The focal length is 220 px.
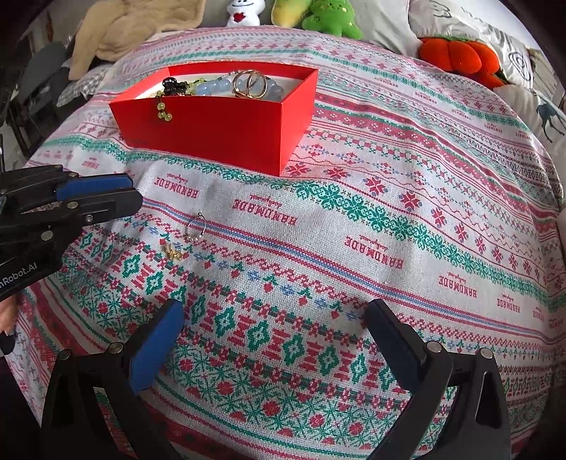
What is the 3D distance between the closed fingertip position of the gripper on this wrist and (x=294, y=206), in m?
0.06

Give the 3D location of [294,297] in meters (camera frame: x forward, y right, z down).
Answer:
(0.109, 0.009, 0.030)

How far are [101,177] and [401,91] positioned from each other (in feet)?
1.28

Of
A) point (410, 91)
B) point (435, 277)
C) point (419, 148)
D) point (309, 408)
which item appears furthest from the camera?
point (410, 91)

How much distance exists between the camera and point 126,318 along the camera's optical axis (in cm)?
9.8

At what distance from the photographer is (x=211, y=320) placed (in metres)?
0.10

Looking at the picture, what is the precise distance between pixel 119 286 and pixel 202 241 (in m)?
0.06

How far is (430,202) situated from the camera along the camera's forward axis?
0.13 metres

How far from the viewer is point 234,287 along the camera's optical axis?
11.1 cm

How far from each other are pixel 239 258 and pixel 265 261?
0.58 inches

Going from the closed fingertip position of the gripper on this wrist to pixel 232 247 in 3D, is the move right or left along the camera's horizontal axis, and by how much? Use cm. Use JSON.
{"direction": "left", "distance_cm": 2.6}

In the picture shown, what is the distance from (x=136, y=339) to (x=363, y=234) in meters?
0.13

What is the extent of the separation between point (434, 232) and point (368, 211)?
2.17 inches

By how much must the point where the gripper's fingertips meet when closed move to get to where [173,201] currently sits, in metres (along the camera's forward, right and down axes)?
(0.011, -0.074, -0.063)

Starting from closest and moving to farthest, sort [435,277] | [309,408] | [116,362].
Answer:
[116,362]
[309,408]
[435,277]

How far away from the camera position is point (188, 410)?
73 mm

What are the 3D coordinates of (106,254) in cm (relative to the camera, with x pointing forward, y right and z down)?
(12.0, -12.1, 1.1)

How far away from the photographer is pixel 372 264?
0.385 feet

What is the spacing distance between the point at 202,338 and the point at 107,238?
0.11 m

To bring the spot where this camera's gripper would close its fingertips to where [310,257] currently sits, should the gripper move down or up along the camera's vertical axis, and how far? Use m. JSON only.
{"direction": "up", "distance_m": 0.026}

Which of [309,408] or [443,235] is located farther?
[443,235]

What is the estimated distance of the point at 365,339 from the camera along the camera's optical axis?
9.8 centimetres

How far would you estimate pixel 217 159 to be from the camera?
0.512 ft

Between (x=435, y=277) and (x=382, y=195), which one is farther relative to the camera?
(x=382, y=195)

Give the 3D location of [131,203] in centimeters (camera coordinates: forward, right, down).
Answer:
(11.4, -9.2, -2.3)

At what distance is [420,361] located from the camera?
0.180 feet

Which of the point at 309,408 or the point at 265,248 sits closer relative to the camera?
the point at 309,408
